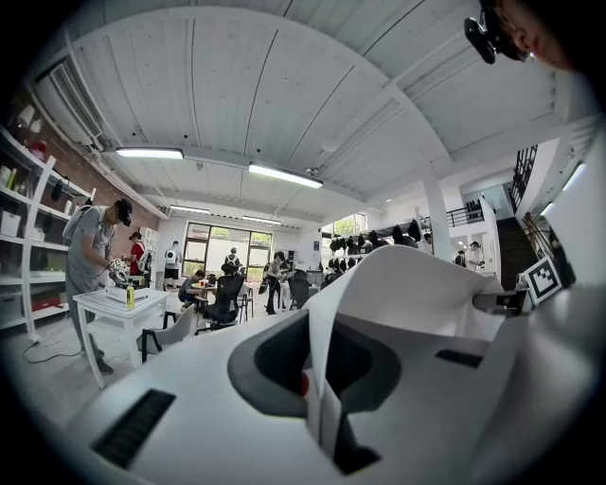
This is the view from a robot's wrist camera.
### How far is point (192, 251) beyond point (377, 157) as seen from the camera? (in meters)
Relative to point (377, 157), point (192, 251) is further back by 2.19 m.

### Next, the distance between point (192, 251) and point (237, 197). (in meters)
The real-world distance between point (192, 251) and point (237, 197) is approximately 2.60 m.

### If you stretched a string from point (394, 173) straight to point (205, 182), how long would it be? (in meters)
Point (205, 182) lies at a distance from point (394, 173) of about 3.89 m.

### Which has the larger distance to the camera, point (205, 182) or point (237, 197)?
Ranking point (205, 182) and point (237, 197) by depth, the farther comes out as point (237, 197).

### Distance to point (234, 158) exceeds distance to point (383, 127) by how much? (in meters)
Seen from the camera, point (234, 158) lies further off than point (383, 127) by about 0.57 m.

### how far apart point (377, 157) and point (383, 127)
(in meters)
The Euclidean distance from point (377, 157) to point (383, 127) measures 0.59 m.

